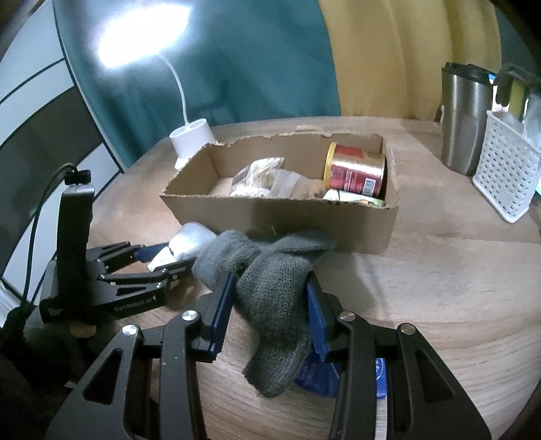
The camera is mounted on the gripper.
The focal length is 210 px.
**Question:** Which of these two is further from the camera: the surface at (428,109), the grey socks at (270,288)?
**Answer:** surface at (428,109)

**Question:** Estimate depth: the blue packet at (381,371). (in centimetres)
**Answer:** 9.9

**Question:** depth from camera for the surface at (375,276)
(in centimetres)
**Answer:** 16.7

